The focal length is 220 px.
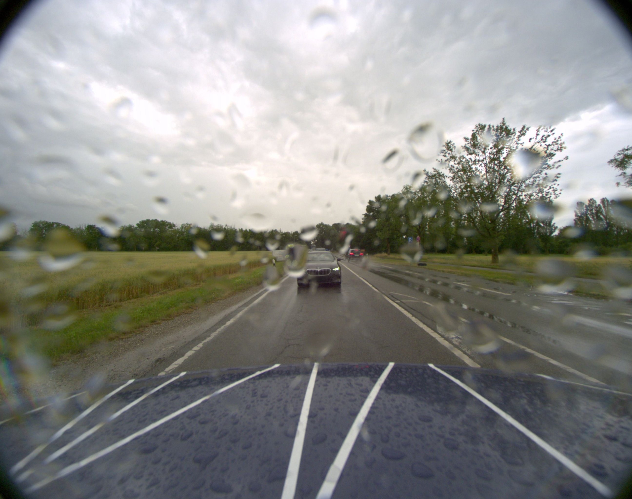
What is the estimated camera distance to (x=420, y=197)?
34.5m

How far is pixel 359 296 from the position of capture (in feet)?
25.1

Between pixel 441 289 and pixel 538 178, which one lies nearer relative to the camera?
pixel 441 289

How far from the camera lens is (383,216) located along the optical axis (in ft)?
156

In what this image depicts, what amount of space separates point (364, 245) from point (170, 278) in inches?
2198

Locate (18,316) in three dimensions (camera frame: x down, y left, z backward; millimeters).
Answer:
(1523, 7074, -5263)

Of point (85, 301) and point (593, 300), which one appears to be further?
point (593, 300)

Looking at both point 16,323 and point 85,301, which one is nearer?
point 16,323

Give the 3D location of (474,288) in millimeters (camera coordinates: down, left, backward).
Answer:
(1583, -6794, -9584)

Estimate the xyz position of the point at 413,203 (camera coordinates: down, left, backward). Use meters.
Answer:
(-8.75, -17.26, -39.94)

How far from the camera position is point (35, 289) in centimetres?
642

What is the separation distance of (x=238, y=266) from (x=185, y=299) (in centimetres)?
1251

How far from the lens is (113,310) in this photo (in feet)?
23.9

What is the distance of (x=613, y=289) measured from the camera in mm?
9340

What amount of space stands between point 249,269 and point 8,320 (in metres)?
16.6

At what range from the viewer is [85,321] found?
5860 mm

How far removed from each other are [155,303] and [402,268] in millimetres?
17373

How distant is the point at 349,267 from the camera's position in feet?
62.0

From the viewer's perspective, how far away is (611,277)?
12.9 m

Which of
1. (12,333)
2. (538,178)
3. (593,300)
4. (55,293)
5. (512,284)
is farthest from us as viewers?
(538,178)

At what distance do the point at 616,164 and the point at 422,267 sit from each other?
12.5 m

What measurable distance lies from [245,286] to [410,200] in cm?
3205

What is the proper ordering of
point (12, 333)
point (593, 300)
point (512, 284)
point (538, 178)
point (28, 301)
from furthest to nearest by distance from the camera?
point (538, 178) → point (512, 284) → point (593, 300) → point (28, 301) → point (12, 333)
